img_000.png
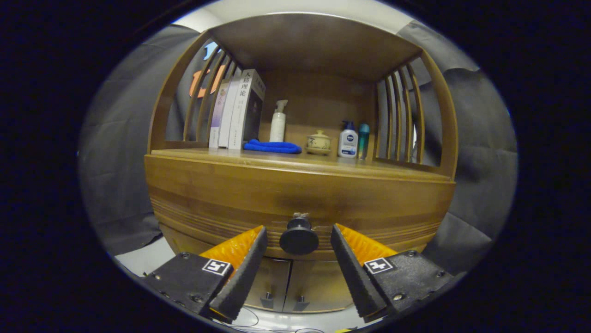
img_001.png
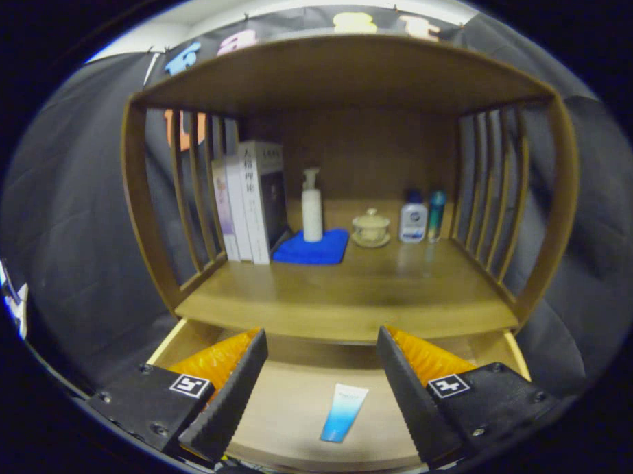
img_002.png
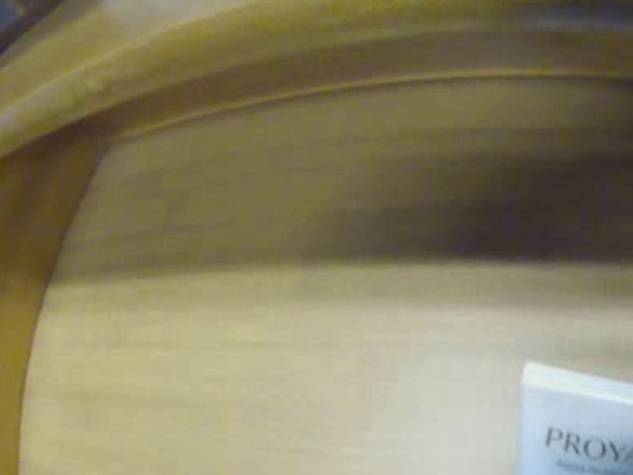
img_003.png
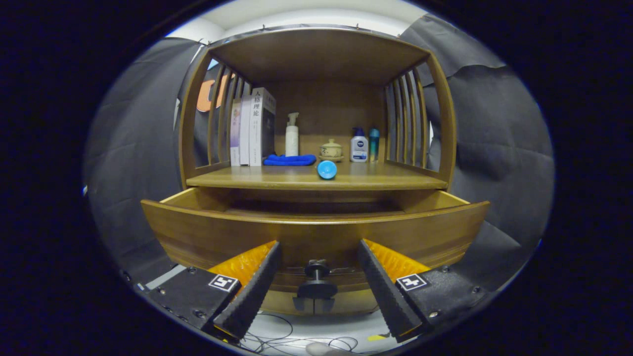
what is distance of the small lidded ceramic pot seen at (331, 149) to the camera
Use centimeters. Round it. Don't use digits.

Forty-nine centimetres.

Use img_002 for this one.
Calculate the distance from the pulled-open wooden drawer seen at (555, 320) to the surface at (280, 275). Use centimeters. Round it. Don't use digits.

Ten centimetres.

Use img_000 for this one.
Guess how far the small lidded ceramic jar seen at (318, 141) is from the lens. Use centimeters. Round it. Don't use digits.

Forty-two centimetres.

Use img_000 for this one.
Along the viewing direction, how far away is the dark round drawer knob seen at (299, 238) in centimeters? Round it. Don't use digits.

Twelve centimetres.

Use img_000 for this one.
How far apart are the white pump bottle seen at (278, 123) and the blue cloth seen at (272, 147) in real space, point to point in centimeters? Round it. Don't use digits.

Fourteen centimetres.

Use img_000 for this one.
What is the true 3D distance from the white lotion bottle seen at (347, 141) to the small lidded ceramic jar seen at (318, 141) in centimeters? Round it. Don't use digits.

Eleven centimetres.

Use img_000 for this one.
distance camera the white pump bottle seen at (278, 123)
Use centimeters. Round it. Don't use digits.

Forty-four centimetres.

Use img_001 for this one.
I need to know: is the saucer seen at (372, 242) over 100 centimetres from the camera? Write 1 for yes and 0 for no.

0

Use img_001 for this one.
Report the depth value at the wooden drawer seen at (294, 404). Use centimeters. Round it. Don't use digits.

Twenty-three centimetres.

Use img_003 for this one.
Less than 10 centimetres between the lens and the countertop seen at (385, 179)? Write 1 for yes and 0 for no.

0

